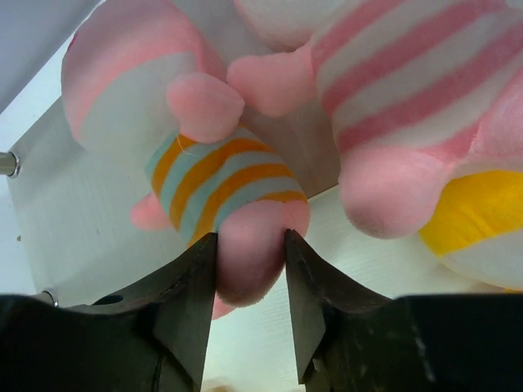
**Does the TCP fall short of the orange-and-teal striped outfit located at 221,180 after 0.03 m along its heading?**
No.

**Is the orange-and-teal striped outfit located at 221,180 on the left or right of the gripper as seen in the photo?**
Left.

